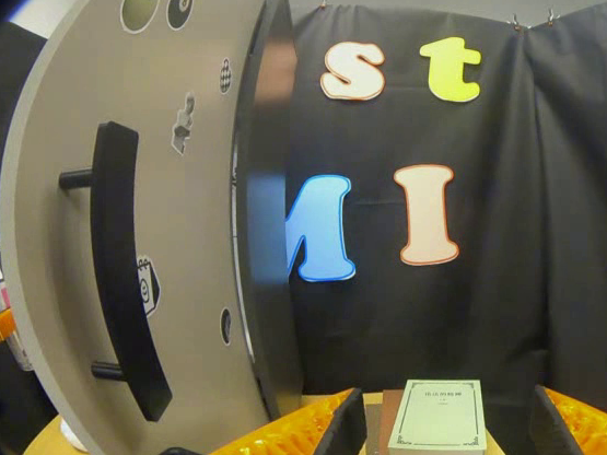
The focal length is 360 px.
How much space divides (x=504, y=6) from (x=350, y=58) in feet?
1.979

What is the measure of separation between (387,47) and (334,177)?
0.513 meters

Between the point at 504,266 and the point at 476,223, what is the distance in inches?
6.40

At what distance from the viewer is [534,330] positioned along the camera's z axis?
0.770 meters

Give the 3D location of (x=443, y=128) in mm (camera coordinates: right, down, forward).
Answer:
(384, -335, 924)

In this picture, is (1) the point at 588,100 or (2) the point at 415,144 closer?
(1) the point at 588,100

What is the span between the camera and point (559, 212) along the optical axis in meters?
0.682

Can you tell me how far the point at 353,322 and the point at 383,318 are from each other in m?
0.090

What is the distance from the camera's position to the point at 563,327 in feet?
2.187

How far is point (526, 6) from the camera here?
839 mm

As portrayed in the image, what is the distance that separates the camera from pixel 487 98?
0.867 m

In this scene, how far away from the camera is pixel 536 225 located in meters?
0.787

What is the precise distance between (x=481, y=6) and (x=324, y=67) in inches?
24.28

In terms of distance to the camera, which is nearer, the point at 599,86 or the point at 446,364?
the point at 599,86

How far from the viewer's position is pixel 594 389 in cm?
56.7

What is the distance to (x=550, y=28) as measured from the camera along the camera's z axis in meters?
0.708

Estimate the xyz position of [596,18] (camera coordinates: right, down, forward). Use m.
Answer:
(0.734, -0.747, 0.580)

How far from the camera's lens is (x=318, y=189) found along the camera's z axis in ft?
3.294

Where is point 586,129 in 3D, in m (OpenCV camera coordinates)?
(0.684, -0.312, 0.644)

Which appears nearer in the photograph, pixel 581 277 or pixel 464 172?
pixel 581 277

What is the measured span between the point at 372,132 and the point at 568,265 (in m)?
0.690
